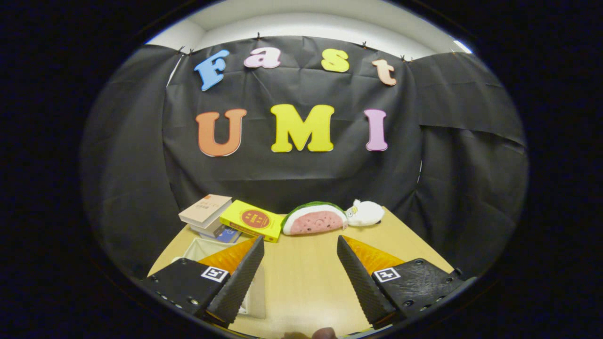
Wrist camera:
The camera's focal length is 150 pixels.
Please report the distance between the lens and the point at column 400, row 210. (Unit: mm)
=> 1022 mm.
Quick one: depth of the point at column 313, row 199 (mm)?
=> 899 mm.
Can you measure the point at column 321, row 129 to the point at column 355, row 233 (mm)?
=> 649 mm.
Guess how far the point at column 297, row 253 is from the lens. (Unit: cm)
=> 50.2 cm.
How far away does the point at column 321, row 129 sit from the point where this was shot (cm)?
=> 82.4 cm.
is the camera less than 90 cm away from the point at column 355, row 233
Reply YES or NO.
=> YES.
